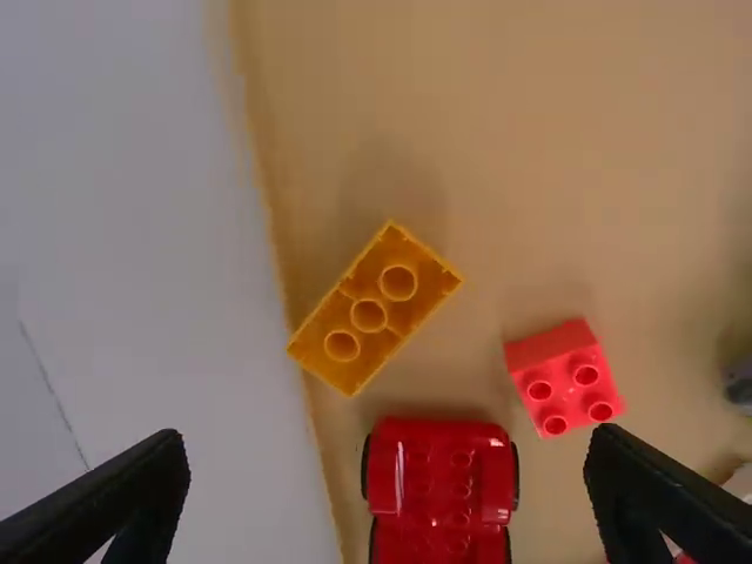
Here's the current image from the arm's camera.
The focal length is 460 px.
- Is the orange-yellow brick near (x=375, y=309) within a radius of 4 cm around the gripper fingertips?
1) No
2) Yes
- 1
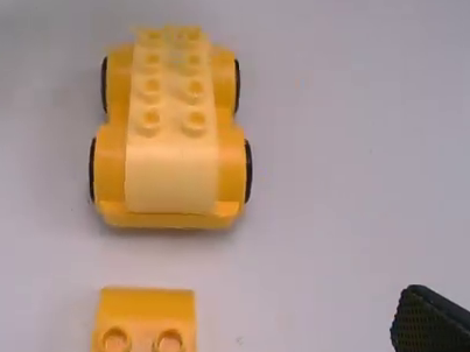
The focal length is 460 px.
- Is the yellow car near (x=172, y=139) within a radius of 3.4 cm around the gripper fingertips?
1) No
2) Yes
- 1
